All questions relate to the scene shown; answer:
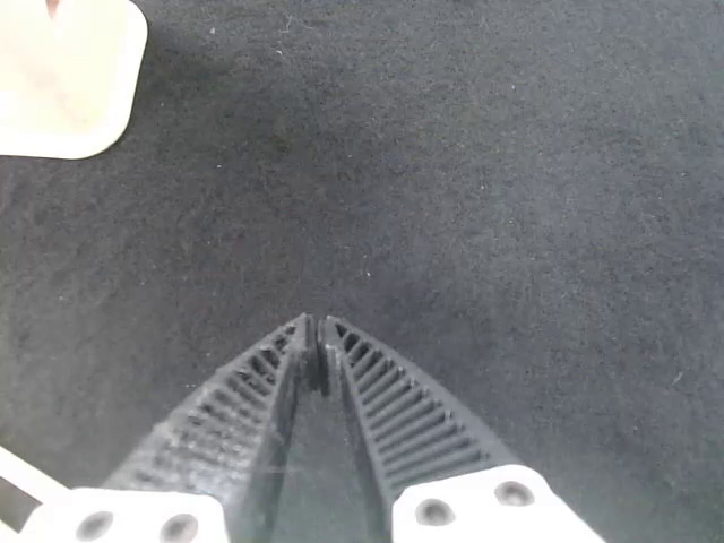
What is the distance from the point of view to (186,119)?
7.49 inches

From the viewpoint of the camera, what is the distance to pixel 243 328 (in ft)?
0.552

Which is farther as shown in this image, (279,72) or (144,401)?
(279,72)

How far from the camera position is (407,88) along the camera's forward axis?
0.192 meters

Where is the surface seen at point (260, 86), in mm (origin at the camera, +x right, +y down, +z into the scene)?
(-36, -67, 193)

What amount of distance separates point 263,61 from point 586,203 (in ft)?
0.423

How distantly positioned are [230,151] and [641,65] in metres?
0.155

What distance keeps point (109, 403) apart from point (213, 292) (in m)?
0.047

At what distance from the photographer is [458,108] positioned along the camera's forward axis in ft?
0.619

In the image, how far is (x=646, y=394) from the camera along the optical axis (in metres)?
0.160

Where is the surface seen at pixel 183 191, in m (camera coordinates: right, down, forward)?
(-0.061, -0.026, 0.182)

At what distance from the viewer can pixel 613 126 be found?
0.185 metres

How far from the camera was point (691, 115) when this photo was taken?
185 mm

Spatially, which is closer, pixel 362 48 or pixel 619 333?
pixel 619 333

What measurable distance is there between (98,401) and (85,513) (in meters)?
0.100

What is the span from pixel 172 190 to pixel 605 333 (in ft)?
0.504

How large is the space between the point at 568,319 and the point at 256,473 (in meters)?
0.118

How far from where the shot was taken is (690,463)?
153 millimetres

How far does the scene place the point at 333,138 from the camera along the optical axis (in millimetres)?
187

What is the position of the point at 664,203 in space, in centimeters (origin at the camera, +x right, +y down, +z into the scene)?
(10.6, -2.1, 17.6)
